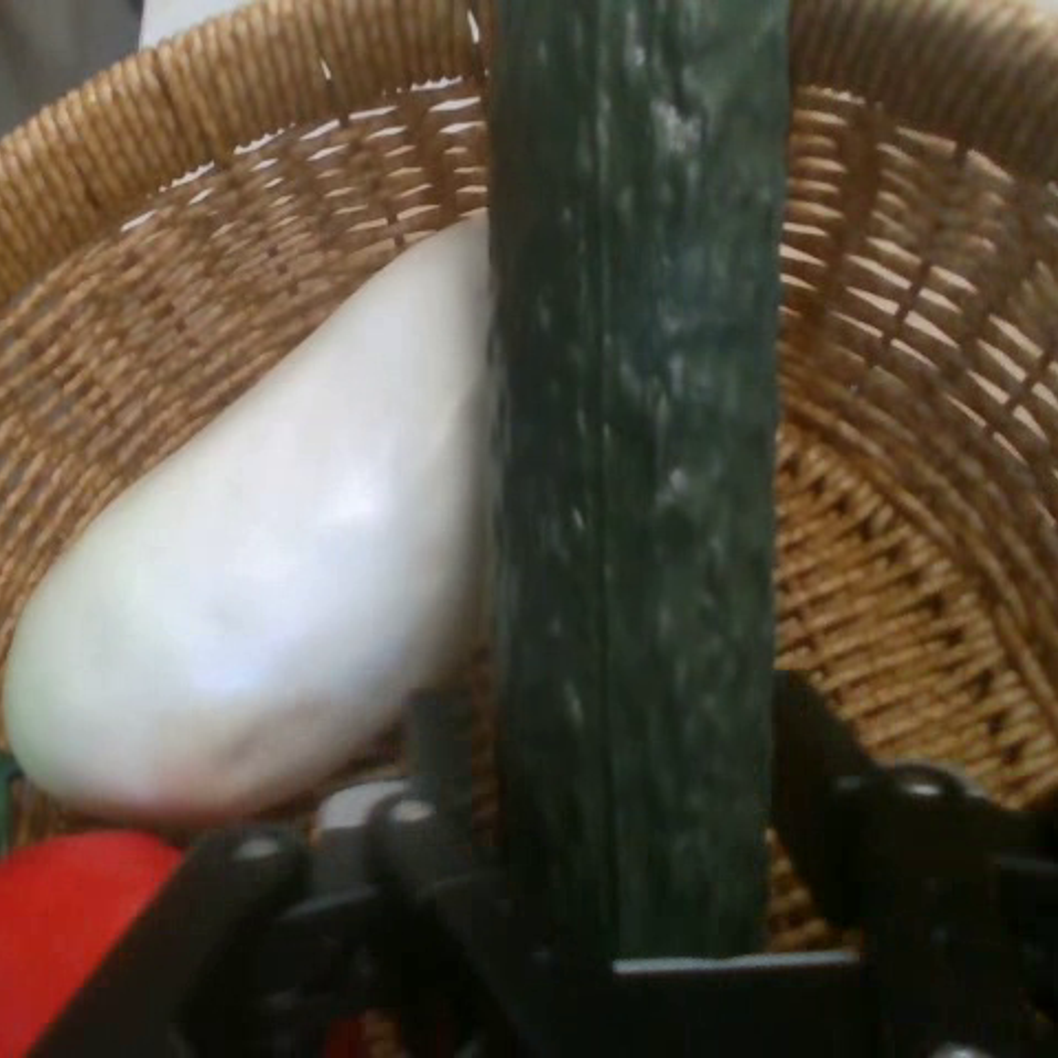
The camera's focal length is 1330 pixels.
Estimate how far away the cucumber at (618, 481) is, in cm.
16.5
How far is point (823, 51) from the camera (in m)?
0.202
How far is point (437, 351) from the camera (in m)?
0.204
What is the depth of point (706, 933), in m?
0.166
